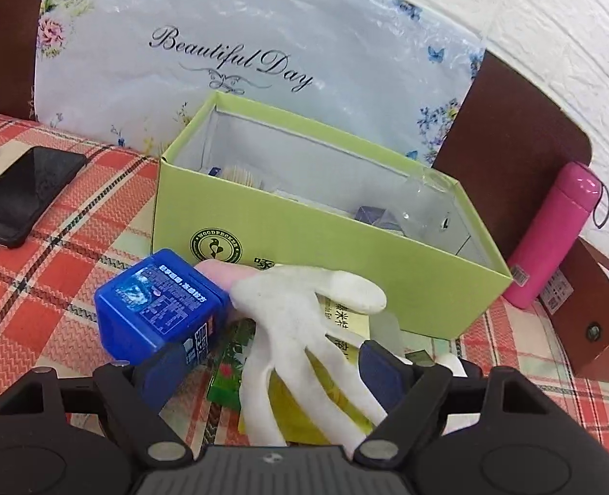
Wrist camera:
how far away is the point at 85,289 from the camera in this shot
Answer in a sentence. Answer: The camera is separated from the point at 85,289 by 21.0 cm.
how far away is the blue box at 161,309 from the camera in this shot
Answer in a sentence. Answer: The camera is separated from the blue box at 161,309 by 16.5 cm.
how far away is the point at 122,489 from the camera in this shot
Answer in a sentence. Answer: The camera is separated from the point at 122,489 by 4.3 cm.
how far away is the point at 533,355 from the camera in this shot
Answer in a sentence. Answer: The camera is separated from the point at 533,355 by 34.1 cm.
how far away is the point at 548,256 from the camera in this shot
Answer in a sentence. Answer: The camera is separated from the point at 548,256 by 36.8 cm.
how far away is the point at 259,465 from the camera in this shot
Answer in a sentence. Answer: The camera is separated from the point at 259,465 by 5.5 cm.
